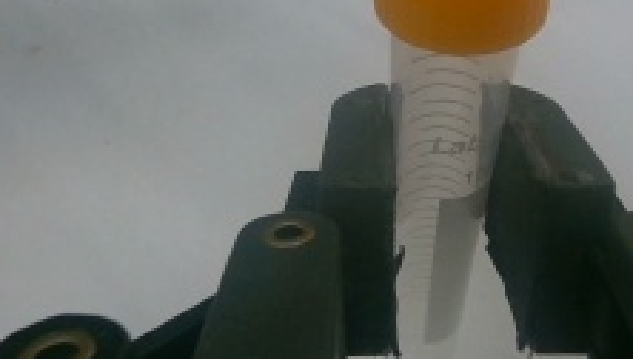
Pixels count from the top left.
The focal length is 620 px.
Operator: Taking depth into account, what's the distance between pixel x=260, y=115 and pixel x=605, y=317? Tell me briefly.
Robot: The estimated distance from pixel x=605, y=317 to pixel x=260, y=115 is 0.185 meters.
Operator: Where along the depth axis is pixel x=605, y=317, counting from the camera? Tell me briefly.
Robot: The z-distance from the camera to pixel x=605, y=317 is 0.074 meters.
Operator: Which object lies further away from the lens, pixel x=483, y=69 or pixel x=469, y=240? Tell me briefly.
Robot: Of pixel x=483, y=69 and pixel x=469, y=240, the more distant from the viewpoint is pixel x=469, y=240.
